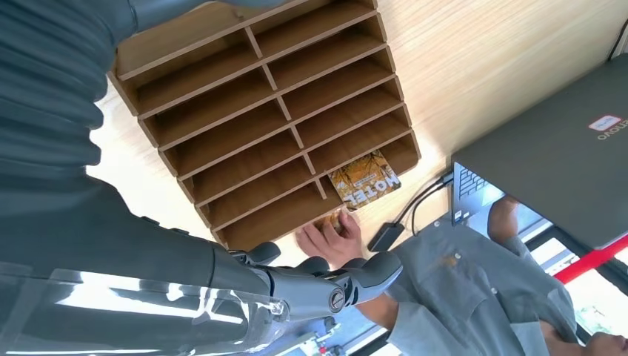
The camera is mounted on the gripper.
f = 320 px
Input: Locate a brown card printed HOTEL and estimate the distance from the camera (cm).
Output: (363, 181), 29.6 centimeters
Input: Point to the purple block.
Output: I'd need a view that shows the purple block, and this one doesn't.
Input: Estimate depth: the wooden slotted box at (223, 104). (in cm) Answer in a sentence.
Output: The camera is 26.2 centimeters from the wooden slotted box at (223, 104).
